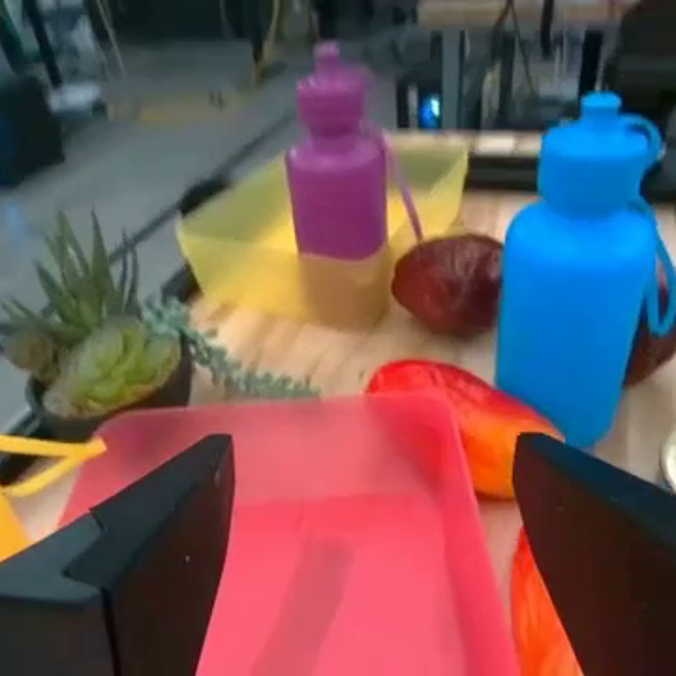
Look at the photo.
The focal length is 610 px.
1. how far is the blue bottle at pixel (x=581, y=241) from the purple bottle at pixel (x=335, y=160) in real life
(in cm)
Roughly 18.9 centimeters.
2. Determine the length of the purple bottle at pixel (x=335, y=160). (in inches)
Best guess, 5.7 inches.
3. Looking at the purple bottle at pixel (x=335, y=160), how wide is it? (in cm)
It's about 6.6 centimeters across.
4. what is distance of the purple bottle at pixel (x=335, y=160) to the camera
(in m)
0.416 meters, roughly.
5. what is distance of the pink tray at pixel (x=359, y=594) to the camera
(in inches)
11.9 inches.
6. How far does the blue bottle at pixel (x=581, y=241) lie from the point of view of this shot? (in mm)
288 millimeters from the camera.
